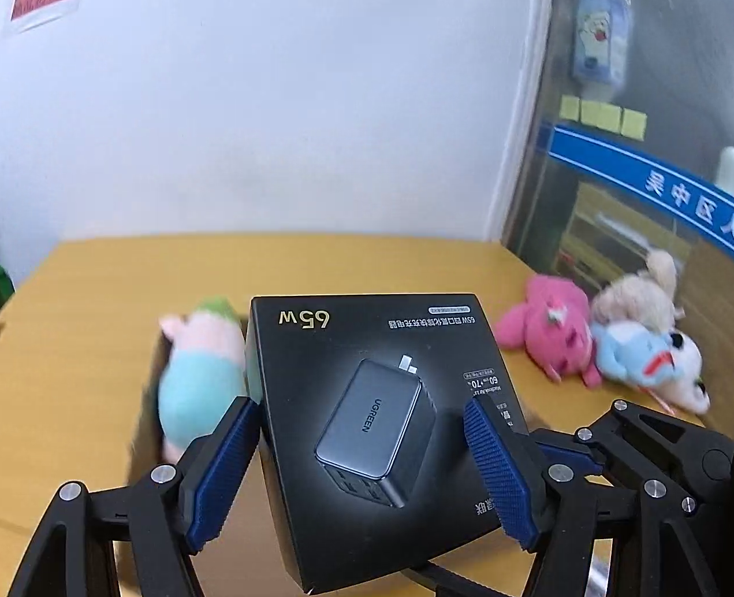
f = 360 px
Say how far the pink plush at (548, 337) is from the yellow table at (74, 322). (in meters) 0.829 meters
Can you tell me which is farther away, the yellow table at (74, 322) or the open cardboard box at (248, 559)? Farther: the yellow table
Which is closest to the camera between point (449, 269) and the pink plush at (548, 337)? The pink plush at (548, 337) is closer to the camera.
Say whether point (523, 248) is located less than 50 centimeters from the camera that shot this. No.
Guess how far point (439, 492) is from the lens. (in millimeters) 108 millimeters.
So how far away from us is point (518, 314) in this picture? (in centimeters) About 62.7 centimeters from the camera.
